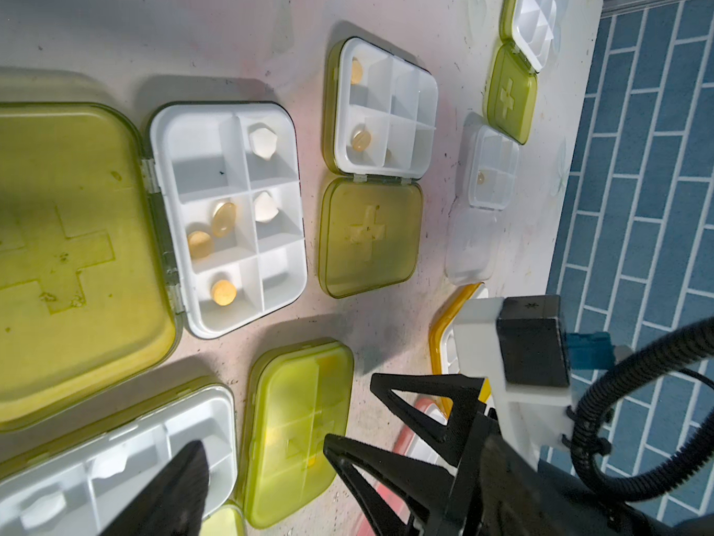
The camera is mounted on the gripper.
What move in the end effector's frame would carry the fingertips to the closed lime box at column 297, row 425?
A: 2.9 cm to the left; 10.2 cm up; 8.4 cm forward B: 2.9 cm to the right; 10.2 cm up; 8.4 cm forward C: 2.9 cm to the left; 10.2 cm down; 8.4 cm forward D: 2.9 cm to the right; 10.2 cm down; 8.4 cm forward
C
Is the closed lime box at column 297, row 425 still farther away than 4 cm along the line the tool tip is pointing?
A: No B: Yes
B
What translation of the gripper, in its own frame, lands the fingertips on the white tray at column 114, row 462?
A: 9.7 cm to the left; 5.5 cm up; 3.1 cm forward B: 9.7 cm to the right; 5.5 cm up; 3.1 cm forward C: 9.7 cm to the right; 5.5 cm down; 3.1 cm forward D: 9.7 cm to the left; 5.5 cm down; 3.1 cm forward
D
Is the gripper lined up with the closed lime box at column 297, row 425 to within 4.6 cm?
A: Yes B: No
B
